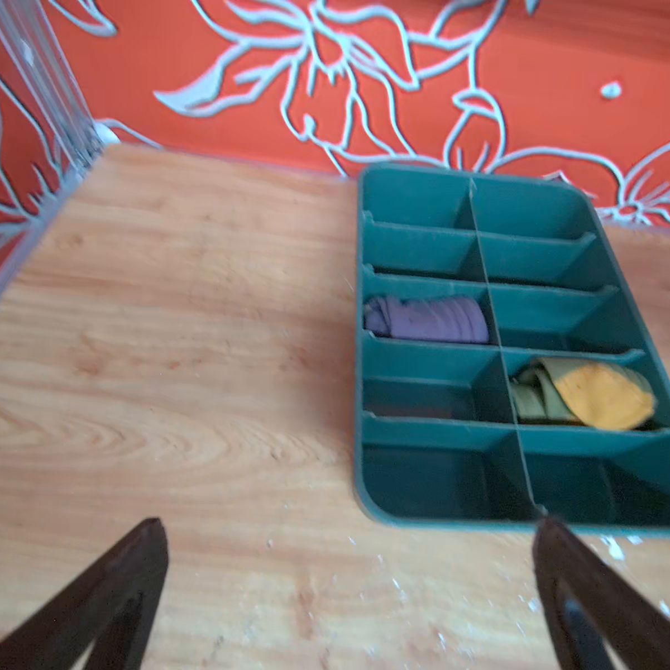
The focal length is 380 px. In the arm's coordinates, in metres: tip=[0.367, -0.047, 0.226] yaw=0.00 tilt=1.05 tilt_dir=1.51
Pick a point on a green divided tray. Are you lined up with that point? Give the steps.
Green divided tray: pixel (503, 240)
Where the gripper would land, going straight down: (312, 570)
Offset right in the image ~ 0.174 m
Offset up in the image ~ 0.254 m
Image right, in the arm's axes = (cos(yaw), sin(yaw)) = (cos(0.00), sin(0.00)) = (1.000, 0.000)
Image up, in the arm's axes = (-sin(yaw), cos(yaw)) = (0.000, 1.000)
Move = offset right * image right + offset up * image up = 0.174 * (1.000, 0.000) + 0.254 * (0.000, 1.000) = (0.174, 0.254) m
Target = tip + move = (0.367, -0.047) + (0.174, 0.254) = (0.541, 0.207) m
Length of the move = sqrt(0.174**2 + 0.254**2) = 0.308 m
Lined up (within 0.02 m)? 0.308 >= 0.02, so no
